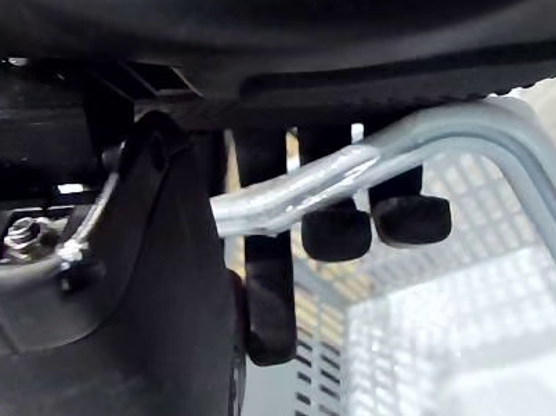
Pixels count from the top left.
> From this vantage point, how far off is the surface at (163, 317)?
About 63 millimeters.
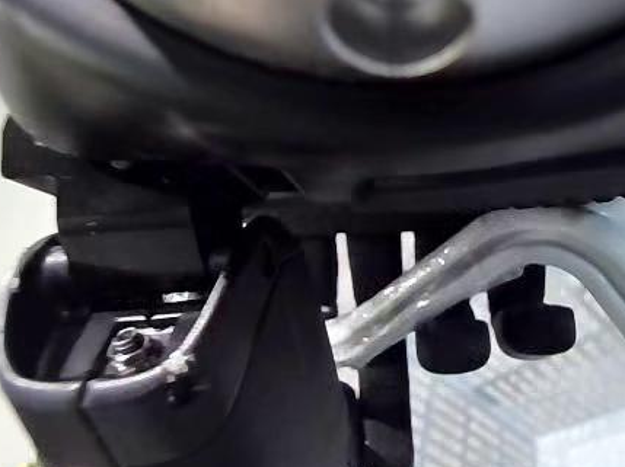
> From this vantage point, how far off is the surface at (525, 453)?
About 322 millimeters.
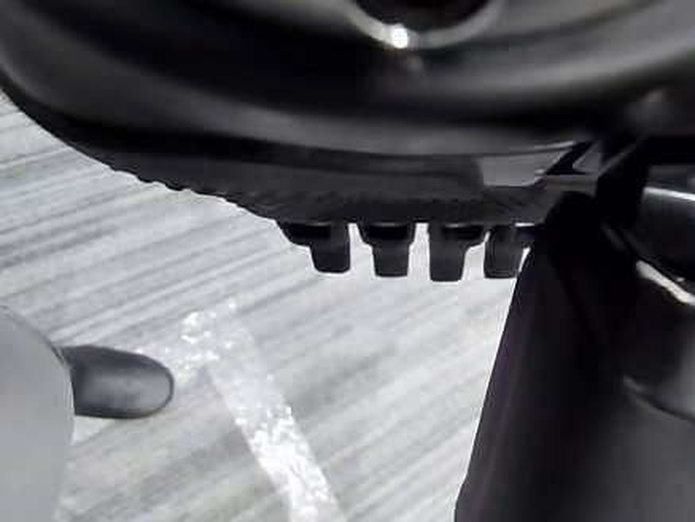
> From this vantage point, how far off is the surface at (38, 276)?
About 569 millimeters.
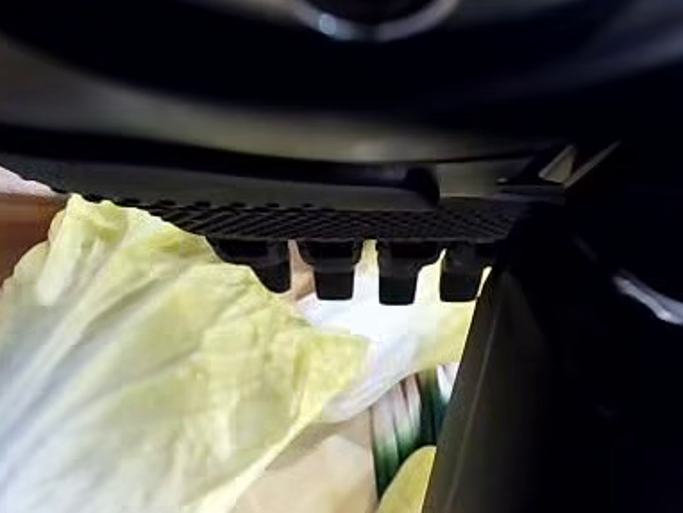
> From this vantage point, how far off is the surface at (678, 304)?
About 40 millimeters.
